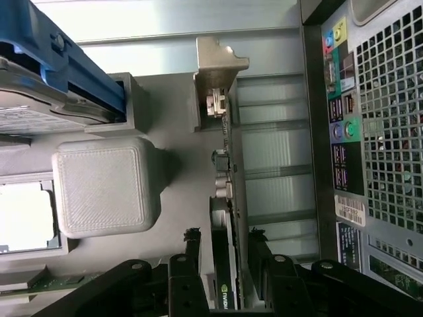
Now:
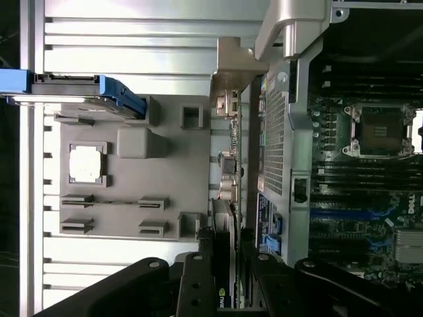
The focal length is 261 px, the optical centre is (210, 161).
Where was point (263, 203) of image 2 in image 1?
[347, 238]
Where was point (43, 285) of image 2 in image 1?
out of view
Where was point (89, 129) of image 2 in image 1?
[24, 151]
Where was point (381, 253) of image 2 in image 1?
out of view
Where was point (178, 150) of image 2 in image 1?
[191, 169]
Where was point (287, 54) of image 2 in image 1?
out of view
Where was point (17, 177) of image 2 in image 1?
out of view
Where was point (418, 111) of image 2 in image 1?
out of view
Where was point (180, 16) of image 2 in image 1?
out of view
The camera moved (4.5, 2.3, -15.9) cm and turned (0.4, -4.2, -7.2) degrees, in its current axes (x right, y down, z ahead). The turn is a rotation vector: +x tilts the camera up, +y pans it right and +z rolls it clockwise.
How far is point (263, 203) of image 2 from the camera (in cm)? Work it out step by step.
Match in image 1: (347, 238)
Lens distortion: small
Corrected for the turn = (347, 238) rotated by (-0.4, 4.2, 7.2) degrees = (361, 262)
Parallax in x = 361 - 263 = 98 px
Pixels from centre = 361 - 210 = 151 px
Depth = (focal length * move right - pixels from centre * move ahead) / parallax = (261 * 4.5 - 151 * (-15.9)) / 98 = (1174.5 - (-2400.9)) / 98 = 3575.4 / 98 = 36.5 cm
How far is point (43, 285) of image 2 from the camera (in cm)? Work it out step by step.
Match in image 1: out of view, so can't triangulate
Depth ~ 39.4 cm
